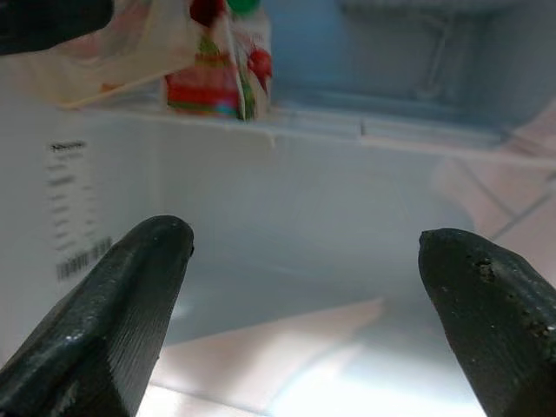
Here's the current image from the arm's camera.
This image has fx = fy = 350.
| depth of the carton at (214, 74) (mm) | 247 |
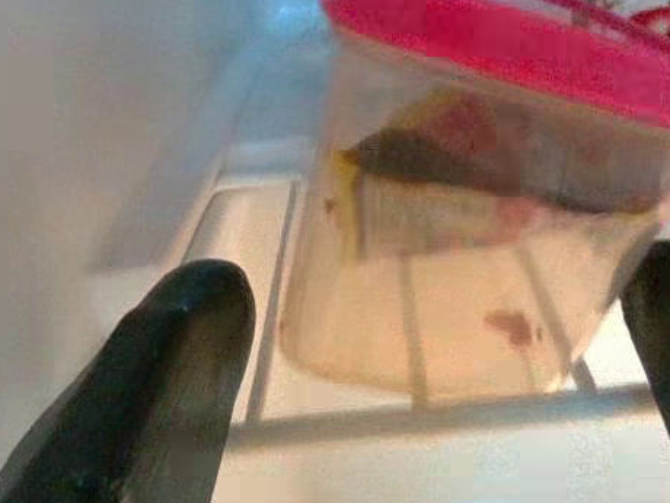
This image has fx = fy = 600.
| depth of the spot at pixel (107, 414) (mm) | 64 |
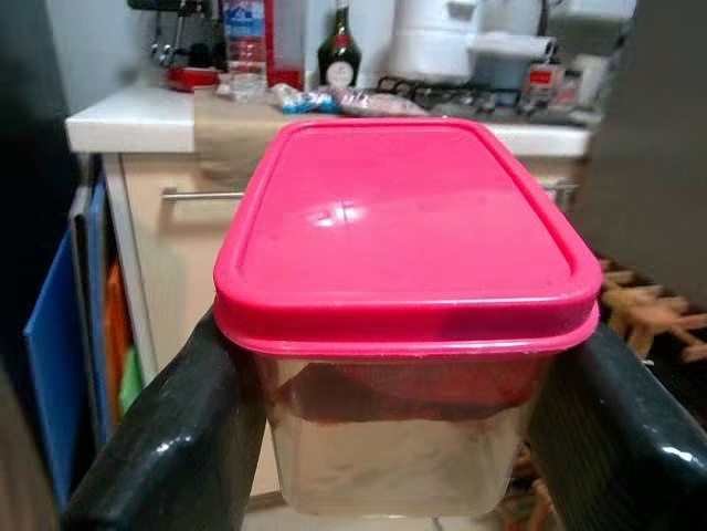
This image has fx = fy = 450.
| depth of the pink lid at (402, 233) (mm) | 78 |
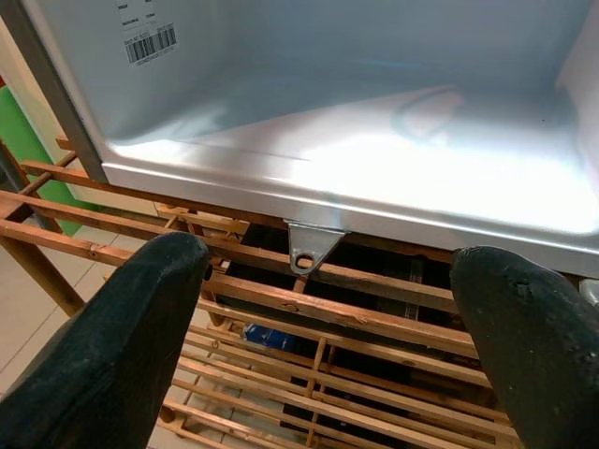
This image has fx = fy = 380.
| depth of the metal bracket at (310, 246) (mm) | 249 |
